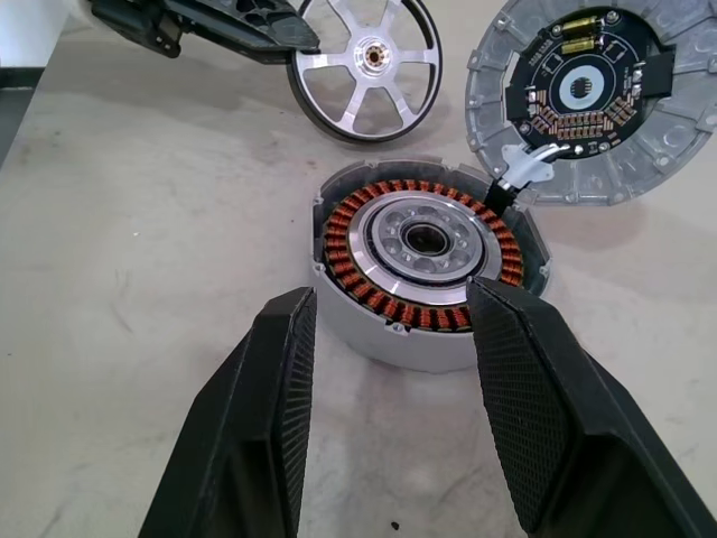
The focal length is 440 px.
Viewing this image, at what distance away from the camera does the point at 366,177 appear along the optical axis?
0.647 ft

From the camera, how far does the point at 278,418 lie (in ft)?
0.211

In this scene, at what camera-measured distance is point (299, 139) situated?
249mm

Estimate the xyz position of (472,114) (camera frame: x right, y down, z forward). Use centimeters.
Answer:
(5.1, -6.6, 19.1)

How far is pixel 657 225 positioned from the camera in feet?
0.744

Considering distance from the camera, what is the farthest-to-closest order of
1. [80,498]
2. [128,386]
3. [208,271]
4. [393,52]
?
[393,52], [208,271], [128,386], [80,498]

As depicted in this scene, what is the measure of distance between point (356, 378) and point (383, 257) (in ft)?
0.150

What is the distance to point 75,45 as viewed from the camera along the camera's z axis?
294mm

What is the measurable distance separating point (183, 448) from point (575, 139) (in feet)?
0.564

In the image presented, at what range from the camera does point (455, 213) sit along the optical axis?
0.184m

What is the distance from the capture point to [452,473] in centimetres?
14.4

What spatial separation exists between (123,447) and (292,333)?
0.330 feet

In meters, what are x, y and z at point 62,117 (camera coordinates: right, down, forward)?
(-0.164, -0.084, 0.247)

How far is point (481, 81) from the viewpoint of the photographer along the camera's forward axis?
18.6 centimetres

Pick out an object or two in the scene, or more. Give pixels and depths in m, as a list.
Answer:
- housing (426, 269): 0.166 m
- lid (594, 95): 0.164 m

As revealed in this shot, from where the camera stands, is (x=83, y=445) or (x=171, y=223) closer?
(x=83, y=445)

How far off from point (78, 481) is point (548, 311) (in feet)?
0.473

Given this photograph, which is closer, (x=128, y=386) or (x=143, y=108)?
(x=128, y=386)
